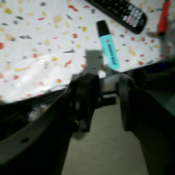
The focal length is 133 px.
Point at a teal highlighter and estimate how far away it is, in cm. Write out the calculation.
Pixel: (108, 45)
Edge pixels: (101, 20), (114, 69)
Span in the image = sqrt((114 - 101)^2 + (69 - 20)^2) = 51 px
Actual span ≈ 10.6 cm
Depth = focal length * actual span / span in the image = 133 * 10.6 / 51 = 27.6 cm
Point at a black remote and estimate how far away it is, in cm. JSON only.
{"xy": [123, 11], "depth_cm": 28.5}
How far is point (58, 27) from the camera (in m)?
0.268
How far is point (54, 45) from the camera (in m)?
0.267
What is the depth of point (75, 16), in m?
0.277
